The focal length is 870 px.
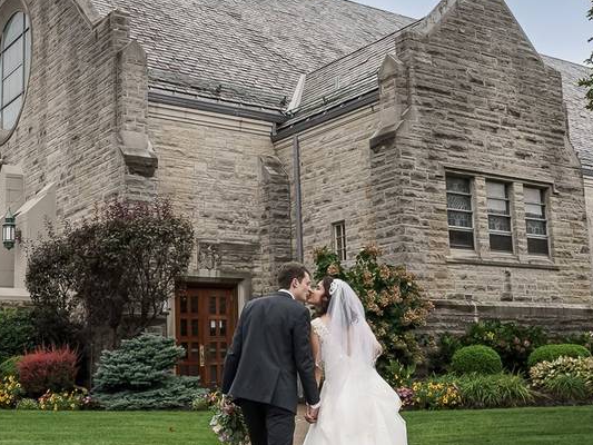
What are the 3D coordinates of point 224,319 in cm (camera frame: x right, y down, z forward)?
(-171, 230, 2049)

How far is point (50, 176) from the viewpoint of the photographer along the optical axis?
73.6 feet

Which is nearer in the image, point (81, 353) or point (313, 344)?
point (313, 344)

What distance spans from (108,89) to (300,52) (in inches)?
306

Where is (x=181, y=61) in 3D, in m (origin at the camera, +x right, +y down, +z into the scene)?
(-2.91, -4.07, 22.12)

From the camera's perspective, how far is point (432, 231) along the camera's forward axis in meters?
18.5

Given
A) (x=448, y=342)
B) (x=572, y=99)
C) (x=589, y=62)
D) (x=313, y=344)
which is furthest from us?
(x=572, y=99)

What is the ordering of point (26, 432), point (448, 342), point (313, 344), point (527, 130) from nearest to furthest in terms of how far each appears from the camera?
1. point (313, 344)
2. point (26, 432)
3. point (448, 342)
4. point (527, 130)

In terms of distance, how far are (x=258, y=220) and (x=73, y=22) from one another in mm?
6832

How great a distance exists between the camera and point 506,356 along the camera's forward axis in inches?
733

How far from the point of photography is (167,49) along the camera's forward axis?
22.4 metres

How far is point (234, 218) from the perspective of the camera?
2105 centimetres

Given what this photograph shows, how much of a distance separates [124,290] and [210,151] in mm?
5181

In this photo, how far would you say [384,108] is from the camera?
1889 centimetres

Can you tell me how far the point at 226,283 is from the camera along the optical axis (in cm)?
2063

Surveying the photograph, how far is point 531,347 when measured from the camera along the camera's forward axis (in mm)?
18717

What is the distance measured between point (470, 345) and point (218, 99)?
8.51m

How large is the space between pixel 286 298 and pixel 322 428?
0.96 m

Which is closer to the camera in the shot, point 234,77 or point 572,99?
point 234,77

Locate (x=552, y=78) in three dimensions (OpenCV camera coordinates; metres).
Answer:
(6.29, -3.54, 21.55)

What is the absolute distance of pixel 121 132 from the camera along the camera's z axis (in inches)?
760

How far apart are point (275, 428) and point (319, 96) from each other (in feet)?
55.0
